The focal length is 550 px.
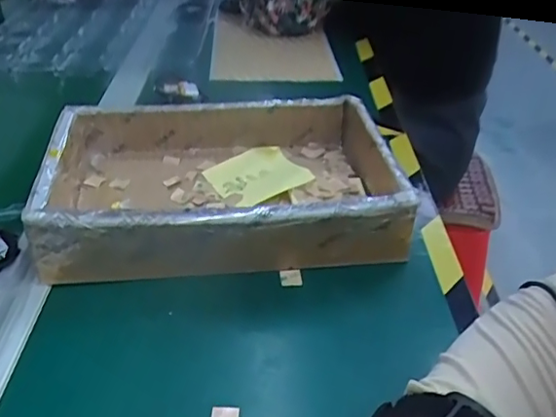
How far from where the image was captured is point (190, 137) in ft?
1.71

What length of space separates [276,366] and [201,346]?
0.161 ft

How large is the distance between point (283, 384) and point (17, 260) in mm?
207

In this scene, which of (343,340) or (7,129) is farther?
(7,129)

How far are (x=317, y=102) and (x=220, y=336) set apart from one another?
25.6 centimetres

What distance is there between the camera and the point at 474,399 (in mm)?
266

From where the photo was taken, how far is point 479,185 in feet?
3.67

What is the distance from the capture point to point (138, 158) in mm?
515

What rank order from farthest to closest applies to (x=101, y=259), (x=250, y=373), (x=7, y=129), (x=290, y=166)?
(x=7, y=129), (x=290, y=166), (x=101, y=259), (x=250, y=373)

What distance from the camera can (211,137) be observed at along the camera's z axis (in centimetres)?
53.3

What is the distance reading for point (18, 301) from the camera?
376 mm

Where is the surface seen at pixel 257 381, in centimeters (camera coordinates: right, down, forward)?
(-1.2, 10.5, 33.6)

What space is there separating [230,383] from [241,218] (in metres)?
0.10

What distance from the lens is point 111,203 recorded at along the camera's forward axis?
448mm

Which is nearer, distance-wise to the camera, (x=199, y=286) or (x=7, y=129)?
(x=199, y=286)

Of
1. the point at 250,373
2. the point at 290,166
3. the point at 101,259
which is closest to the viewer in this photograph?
the point at 250,373

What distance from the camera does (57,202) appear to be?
403 millimetres

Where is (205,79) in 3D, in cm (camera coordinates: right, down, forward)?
(-8.7, -15.5, 66.5)

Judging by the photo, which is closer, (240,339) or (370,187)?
(240,339)

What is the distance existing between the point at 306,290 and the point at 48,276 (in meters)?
0.18

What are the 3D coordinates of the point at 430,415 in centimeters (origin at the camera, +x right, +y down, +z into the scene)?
(7.1, 9.6, 25.7)

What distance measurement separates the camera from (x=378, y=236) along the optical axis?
406 mm

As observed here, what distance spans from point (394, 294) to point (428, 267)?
34mm
